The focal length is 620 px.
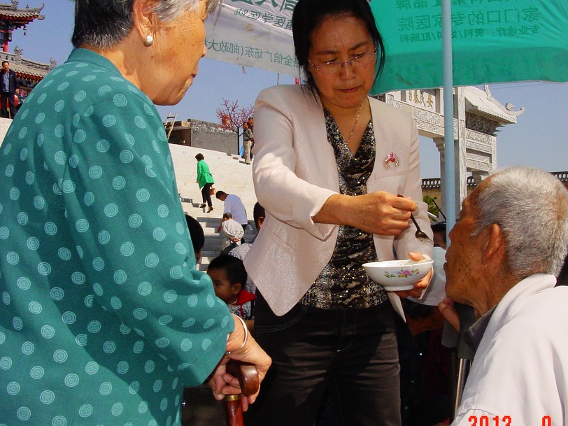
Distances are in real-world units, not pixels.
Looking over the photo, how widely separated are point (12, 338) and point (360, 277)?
1336 millimetres

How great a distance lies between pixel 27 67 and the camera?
95.1 ft

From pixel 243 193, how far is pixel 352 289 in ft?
68.3

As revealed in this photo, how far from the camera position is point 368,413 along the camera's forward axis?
7.55 ft

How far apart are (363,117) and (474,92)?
25.4 metres

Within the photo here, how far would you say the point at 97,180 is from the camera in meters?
1.22

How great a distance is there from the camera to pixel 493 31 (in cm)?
332

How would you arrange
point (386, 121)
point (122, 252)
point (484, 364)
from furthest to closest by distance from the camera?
point (386, 121) → point (484, 364) → point (122, 252)

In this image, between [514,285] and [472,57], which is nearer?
[514,285]

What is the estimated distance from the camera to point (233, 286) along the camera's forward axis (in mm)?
4776

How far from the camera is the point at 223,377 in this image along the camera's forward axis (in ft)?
5.03

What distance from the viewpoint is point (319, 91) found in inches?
95.0

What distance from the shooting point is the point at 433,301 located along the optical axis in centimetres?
250

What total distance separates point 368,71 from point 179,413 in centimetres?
145

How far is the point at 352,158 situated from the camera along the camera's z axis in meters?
2.37

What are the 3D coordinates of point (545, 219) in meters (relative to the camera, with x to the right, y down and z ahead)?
(0.71, 0.02, 1.69)

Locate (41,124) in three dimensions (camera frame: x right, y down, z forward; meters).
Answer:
(-0.49, -0.18, 1.27)

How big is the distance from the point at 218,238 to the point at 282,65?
12.3 metres

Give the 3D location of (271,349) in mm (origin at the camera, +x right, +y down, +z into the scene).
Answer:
(-47, 495, 2259)

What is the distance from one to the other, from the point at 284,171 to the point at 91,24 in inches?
34.4

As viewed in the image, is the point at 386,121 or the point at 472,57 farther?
the point at 472,57

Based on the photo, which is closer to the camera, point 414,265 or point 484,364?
point 484,364

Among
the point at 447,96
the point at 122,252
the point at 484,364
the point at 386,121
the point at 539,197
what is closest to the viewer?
the point at 122,252
